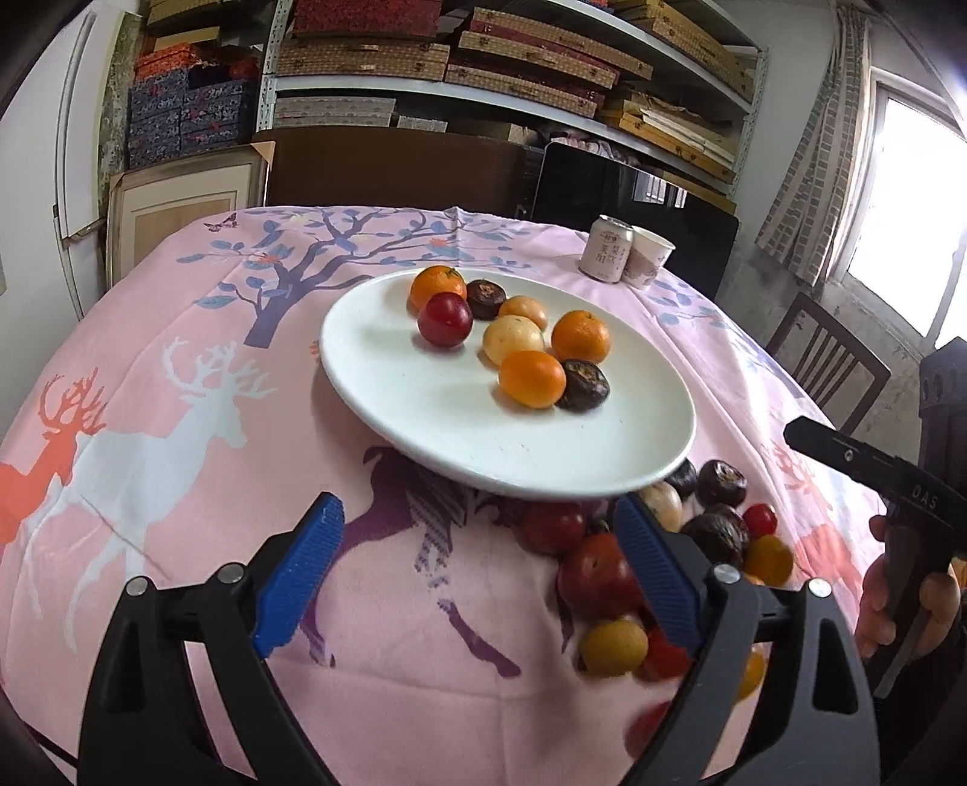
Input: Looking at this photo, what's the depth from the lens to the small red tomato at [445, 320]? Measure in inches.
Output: Maybe 9.8in.
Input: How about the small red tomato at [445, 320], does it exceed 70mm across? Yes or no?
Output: No.
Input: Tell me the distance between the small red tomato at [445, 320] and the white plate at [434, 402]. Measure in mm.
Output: Around 63mm.
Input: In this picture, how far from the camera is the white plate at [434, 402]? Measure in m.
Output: 0.221m.
